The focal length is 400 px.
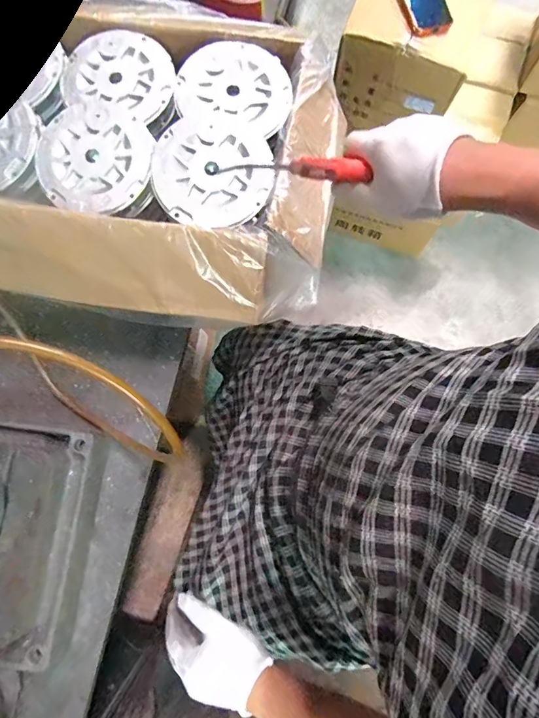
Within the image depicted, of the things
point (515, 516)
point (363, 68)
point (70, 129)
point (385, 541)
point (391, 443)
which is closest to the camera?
point (515, 516)

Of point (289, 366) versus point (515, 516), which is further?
point (289, 366)

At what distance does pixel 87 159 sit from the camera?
465 mm

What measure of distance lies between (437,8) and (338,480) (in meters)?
0.884

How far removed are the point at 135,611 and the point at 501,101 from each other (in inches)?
56.27

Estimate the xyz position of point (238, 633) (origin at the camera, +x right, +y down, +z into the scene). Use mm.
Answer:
(-33, 294, 430)

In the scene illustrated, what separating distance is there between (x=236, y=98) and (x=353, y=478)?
17.61 inches

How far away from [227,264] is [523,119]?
1025 millimetres

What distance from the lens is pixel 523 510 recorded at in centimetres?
18.7

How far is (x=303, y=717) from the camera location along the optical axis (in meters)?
0.388

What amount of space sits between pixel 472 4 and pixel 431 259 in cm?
64.8

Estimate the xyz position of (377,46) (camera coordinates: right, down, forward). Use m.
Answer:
(0.206, -0.596, 0.766)

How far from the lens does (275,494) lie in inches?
19.68

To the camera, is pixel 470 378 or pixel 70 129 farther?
pixel 70 129

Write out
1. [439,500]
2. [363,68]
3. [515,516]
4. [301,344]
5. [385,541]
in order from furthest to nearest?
[363,68] → [301,344] → [385,541] → [439,500] → [515,516]

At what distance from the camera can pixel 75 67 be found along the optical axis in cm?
48.7

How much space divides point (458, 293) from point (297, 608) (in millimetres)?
1116

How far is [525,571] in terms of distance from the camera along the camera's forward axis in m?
0.176

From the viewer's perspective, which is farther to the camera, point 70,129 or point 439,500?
point 70,129

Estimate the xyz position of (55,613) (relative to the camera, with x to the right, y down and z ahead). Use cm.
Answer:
(-28.1, 33.5, 52.8)

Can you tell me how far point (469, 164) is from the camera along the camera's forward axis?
325mm

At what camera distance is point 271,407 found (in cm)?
58.3

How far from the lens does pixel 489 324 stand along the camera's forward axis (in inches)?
50.51
